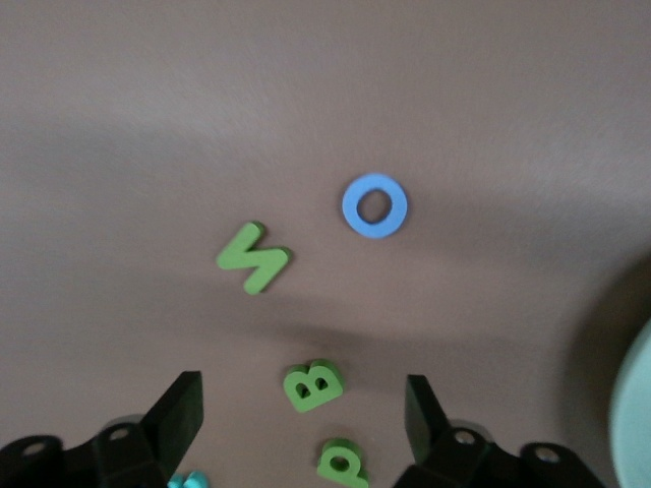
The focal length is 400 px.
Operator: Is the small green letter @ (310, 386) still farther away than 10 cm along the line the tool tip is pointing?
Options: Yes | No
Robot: No
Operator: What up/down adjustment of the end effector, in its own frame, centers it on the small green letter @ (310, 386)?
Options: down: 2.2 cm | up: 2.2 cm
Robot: down: 2.2 cm
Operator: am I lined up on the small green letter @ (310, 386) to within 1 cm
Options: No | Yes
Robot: No
